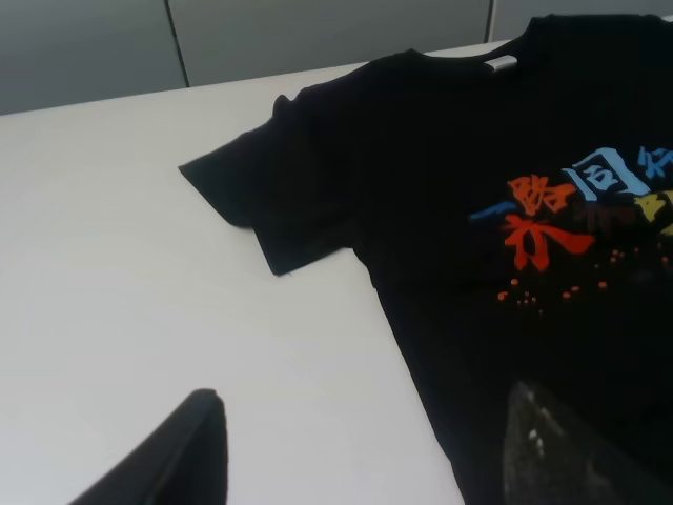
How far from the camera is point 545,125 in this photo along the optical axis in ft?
1.952

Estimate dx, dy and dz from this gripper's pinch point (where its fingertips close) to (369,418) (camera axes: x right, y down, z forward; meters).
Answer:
(0.014, 0.075, 0.292)

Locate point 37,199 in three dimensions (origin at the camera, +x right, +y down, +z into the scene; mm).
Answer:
(-262, -49, 554)

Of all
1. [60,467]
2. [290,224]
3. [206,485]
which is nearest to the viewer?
[206,485]

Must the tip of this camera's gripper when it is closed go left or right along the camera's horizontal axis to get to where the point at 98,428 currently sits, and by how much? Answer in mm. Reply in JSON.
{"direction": "left", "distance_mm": 161}

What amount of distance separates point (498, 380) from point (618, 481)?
35.4cm

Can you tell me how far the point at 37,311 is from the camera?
0.476m

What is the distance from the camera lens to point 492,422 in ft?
1.341

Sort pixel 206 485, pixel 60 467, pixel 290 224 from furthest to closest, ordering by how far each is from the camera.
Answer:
pixel 290 224 → pixel 60 467 → pixel 206 485

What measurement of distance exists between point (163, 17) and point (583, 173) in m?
0.482

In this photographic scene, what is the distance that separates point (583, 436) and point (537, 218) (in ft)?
1.442

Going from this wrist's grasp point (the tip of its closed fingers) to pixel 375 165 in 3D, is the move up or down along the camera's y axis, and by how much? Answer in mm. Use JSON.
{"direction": "up", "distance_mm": 111}

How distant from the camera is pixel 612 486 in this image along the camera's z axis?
8.5cm

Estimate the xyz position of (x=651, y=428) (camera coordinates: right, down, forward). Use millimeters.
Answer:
(195, 109, 407)

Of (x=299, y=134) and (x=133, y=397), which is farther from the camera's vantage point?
(x=299, y=134)

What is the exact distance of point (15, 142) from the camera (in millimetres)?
607

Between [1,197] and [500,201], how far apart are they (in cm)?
42.7

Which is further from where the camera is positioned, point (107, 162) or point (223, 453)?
point (107, 162)

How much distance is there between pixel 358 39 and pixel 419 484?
0.568 m

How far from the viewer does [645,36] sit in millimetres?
679

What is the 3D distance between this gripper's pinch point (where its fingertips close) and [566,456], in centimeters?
4.2

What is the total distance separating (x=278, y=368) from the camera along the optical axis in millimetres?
440

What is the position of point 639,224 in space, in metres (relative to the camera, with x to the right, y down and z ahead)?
(0.234, -0.025, 0.507)

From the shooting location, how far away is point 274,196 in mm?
546

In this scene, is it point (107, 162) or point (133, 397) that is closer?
point (133, 397)

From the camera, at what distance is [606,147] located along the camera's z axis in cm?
56.9

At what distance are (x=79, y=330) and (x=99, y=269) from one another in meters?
0.057
